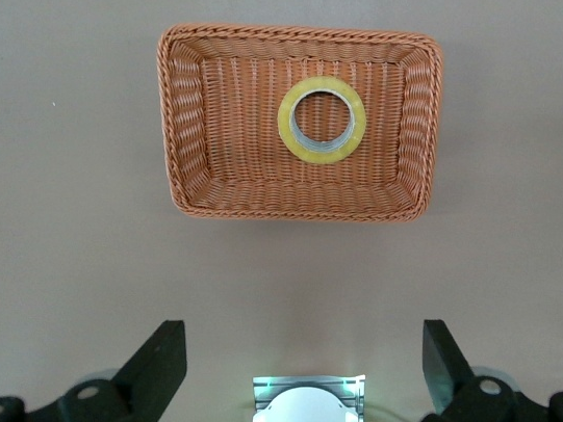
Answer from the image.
Hey, is the tape near column 322, row 121 within 19 cm of your fingertips right now?
no
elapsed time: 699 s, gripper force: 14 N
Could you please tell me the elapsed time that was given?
The elapsed time given is 699 s.
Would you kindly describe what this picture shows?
A roll of yellowish tape lies in a brown woven basket on a grey surface, with two black gripper fingers and a white, rounded device visible along the bottom edge.
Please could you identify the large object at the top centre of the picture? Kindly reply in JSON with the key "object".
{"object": "brown woven basket"}
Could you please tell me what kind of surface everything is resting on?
Everything is resting on a plain, smooth grey surface.
